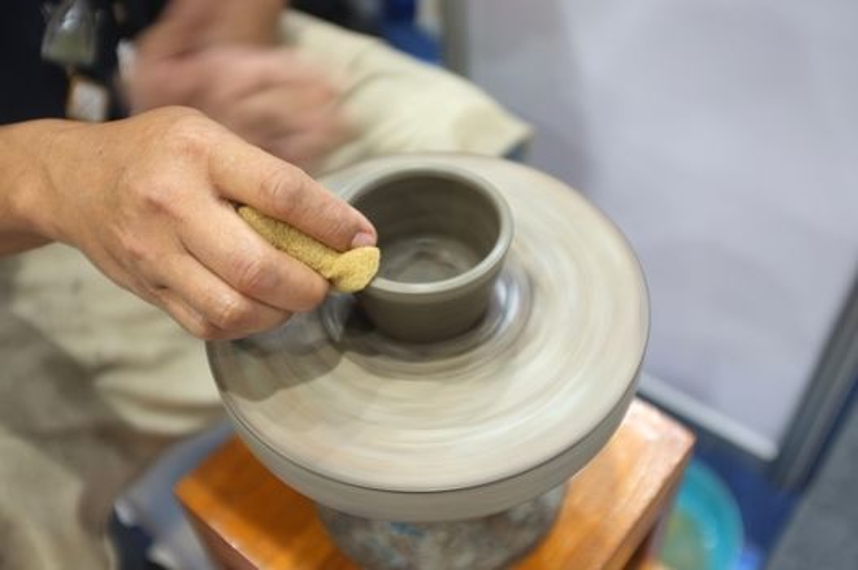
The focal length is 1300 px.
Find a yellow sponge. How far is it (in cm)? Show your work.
Pixel: (316, 253)
Endpoints: (238, 214), (372, 279)
Apparent size = √((372 - 238)² + (279 - 214)²) = 149 px
Real size ≈ 7.8 cm
Distance from the camera = focal length · real size / apparent size = 1300 · 7.8 / 149 = 68.1 cm
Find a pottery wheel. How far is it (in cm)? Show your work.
Pixel: (463, 383)
Endpoints: (261, 458), (642, 289)
Apparent size = √((642 - 261)² + (458 - 289)²) = 417 px
Real size ≈ 23.4 cm
Distance from the camera = focal length · real size / apparent size = 1300 · 23.4 / 417 = 72.9 cm
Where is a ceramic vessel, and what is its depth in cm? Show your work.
Pixel: (432, 249)
Endpoints: (429, 341), (435, 166)
Apparent size = √((435 - 429)² + (341 - 166)²) = 175 px
Real size ≈ 10.5 cm
Distance from the camera = focal length · real size / apparent size = 1300 · 10.5 / 175 = 78.0 cm
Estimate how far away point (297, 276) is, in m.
0.671
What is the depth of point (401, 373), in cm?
73.8
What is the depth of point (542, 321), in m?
0.756
